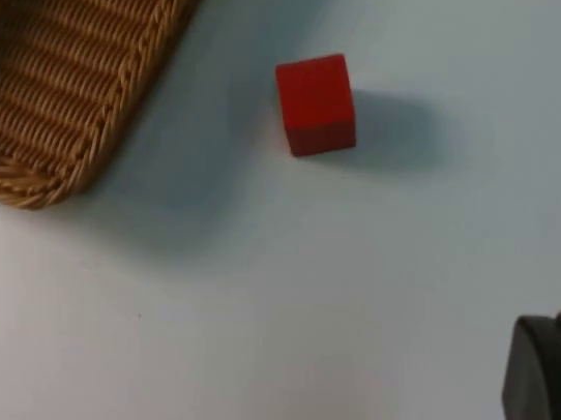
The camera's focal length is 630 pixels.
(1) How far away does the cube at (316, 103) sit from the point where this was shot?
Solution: ~42.0 cm
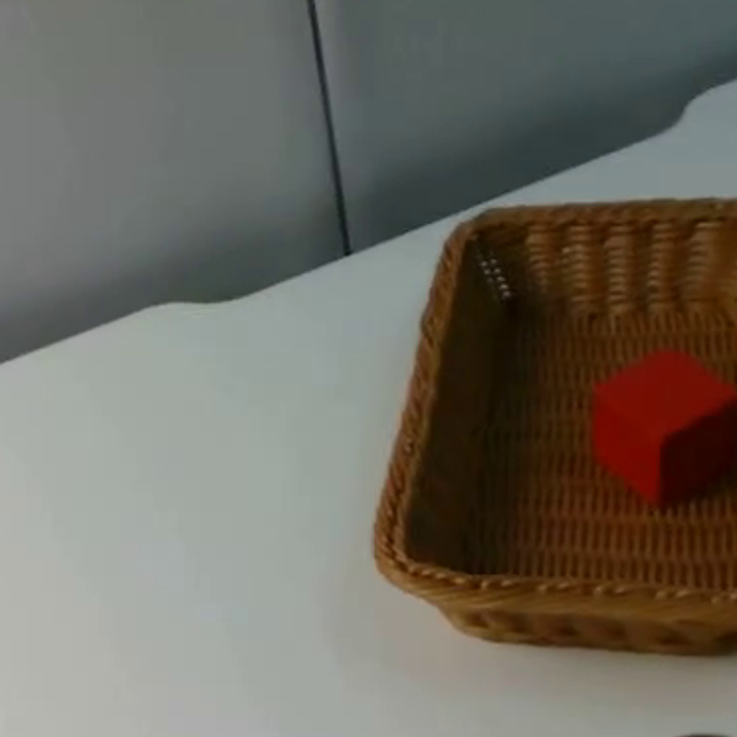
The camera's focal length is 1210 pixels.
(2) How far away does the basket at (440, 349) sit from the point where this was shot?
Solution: ~64.1 cm
